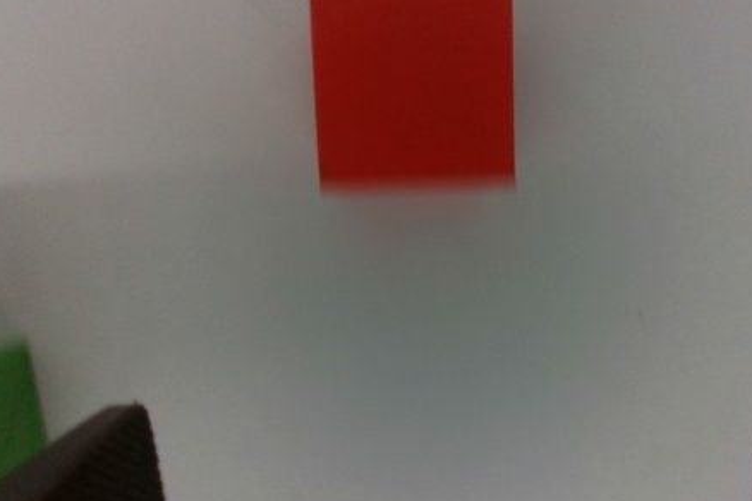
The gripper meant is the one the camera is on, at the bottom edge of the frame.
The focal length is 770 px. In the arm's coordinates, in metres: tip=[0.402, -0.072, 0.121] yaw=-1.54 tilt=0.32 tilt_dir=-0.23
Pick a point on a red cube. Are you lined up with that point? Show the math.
Red cube: pixel (411, 24)
Where the gripper would land: (417, 354)
Gap right in the picture ≈ -0.005 m
Gap up in the picture ≈ 0.088 m
Picture right, in the arm's axes = (cos(yaw), sin(yaw)) = (cos(-1.54), sin(-1.54)) = (0.031, -1.000)
Picture up, in the arm's axes = (-sin(yaw), cos(yaw)) = (1.000, 0.031)
Move = gap right * picture right + gap up * picture up = -0.005 * (0.031, -1.000) + 0.088 * (1.000, 0.031) = (0.088, 0.008) m
New position = tip + move = (0.402, -0.072) + (0.088, 0.008) = (0.490, -0.064) m
Length of the move = sqrt(0.088^2 + 0.008^2) = 0.088 m
Lined up (within 0.02 m)? 0.088 >= 0.02, so no
